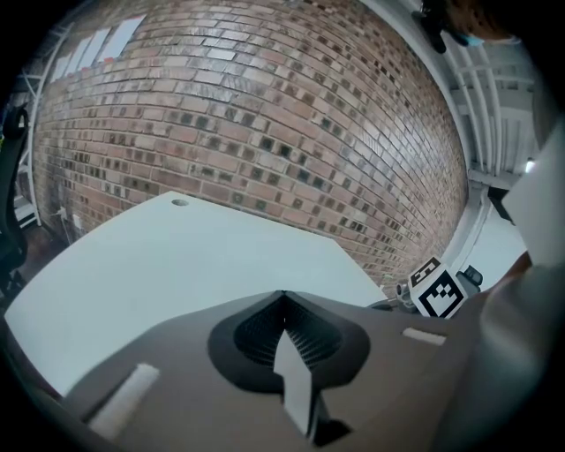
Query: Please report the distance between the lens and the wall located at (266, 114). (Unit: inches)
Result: About 16.2 in
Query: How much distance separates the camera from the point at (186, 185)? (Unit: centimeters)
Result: About 45.9 cm
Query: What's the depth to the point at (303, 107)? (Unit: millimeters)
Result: About 418 mm
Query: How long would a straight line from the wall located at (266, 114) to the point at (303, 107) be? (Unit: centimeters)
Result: About 15.1 cm
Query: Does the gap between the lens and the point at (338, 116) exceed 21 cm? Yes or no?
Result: Yes
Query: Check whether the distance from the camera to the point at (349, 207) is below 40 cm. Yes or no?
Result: No
